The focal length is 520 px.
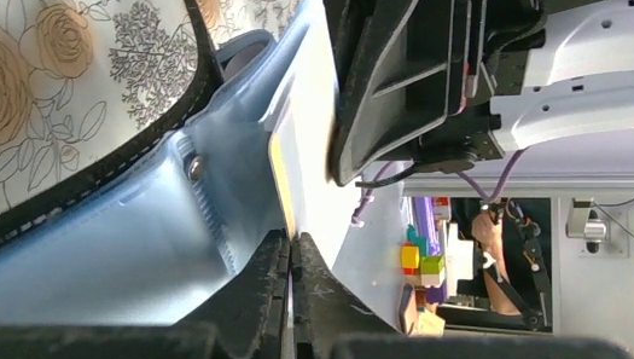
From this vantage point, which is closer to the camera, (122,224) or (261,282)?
(261,282)

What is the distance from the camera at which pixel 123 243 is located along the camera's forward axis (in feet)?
0.405

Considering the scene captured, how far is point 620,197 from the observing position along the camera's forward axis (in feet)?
2.938

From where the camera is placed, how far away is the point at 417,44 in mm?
213

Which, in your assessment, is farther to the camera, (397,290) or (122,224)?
(397,290)

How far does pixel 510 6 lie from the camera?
0.305m

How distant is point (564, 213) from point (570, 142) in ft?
0.907

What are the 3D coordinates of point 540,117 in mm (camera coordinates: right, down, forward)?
(179, -50, 424)

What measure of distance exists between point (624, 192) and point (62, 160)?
912 millimetres

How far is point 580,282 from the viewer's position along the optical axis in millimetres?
1097

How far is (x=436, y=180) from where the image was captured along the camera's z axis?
0.888 metres

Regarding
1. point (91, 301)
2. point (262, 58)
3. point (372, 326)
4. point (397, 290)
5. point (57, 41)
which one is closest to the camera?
point (372, 326)

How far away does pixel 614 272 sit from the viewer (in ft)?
3.456

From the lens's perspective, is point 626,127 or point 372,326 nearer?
point 372,326

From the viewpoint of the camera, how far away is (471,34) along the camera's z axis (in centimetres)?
22.3

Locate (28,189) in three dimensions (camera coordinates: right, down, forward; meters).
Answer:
(-0.094, 0.003, 0.165)

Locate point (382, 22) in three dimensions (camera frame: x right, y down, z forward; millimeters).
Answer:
(23, -55, 183)

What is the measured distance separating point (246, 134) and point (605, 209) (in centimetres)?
107.6

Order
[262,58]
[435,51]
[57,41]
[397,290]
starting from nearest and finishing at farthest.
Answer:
[262,58]
[57,41]
[435,51]
[397,290]

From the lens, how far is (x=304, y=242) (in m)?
0.131

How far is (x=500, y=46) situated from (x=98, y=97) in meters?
0.233

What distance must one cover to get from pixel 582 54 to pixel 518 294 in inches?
51.73

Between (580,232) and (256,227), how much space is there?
3.445 feet
